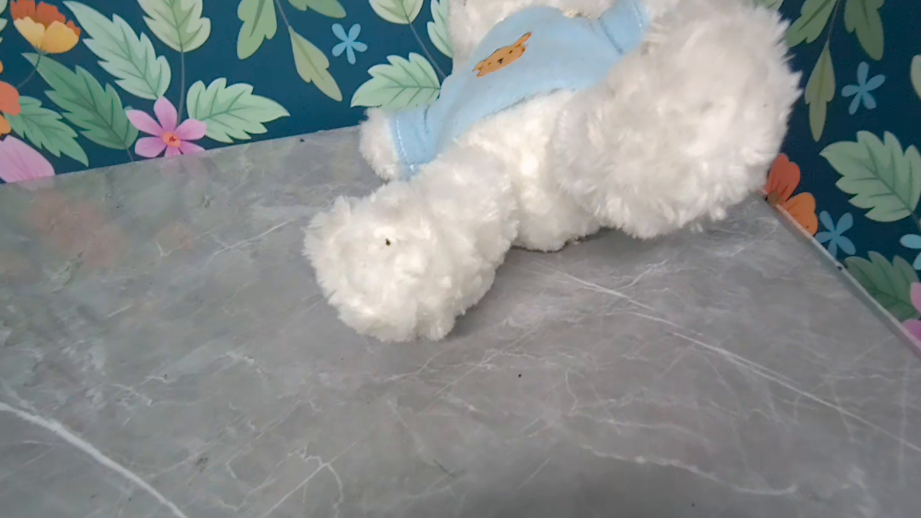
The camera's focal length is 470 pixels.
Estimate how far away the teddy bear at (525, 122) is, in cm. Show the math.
Actual size ≈ 17.3 cm
Opposite edges: (331, 206), (778, 14)
Apparent size = √((778 − 331)² + (206 − 14)²) = 486 px
Distance = focal length × actual size ÷ apparent size = 470 × 17.3 ÷ 486 = 16.7 cm
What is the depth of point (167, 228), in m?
0.331
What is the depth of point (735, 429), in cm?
20.7
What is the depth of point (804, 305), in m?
0.253
